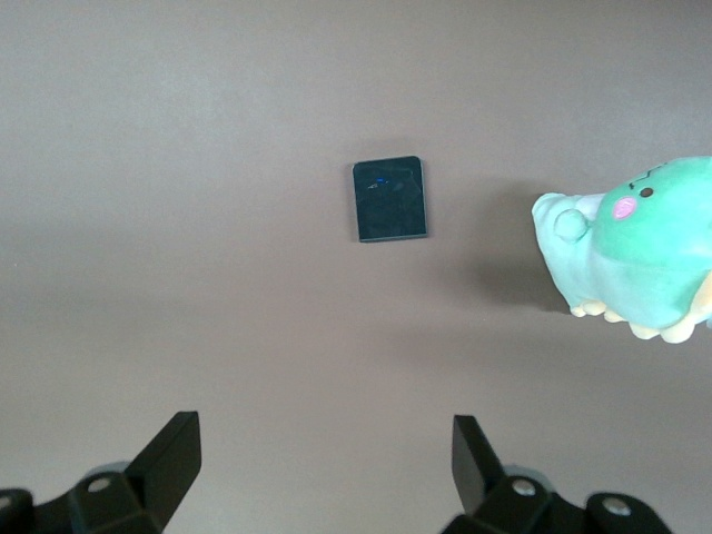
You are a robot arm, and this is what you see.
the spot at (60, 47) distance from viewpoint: 0.447 m
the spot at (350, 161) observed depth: 0.455 m
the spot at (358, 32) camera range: 0.430 m
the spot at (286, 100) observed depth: 0.446 m
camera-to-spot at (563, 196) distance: 0.429 m
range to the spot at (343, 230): 0.470 m
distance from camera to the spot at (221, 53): 0.441 m
